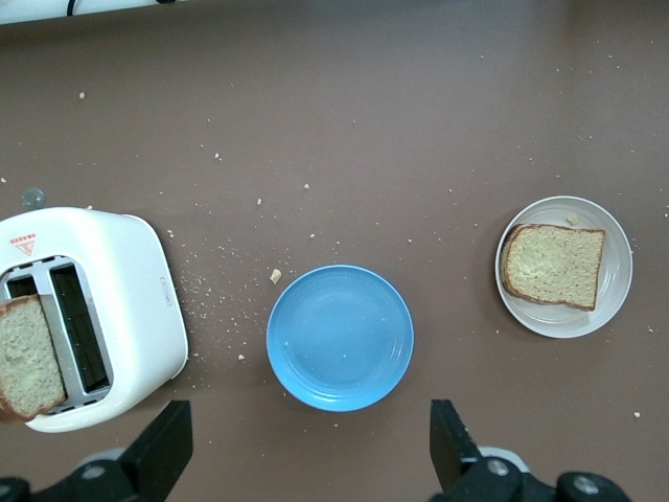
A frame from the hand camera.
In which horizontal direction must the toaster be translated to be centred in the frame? Right.
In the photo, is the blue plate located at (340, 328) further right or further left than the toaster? Right.
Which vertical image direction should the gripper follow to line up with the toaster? Up.
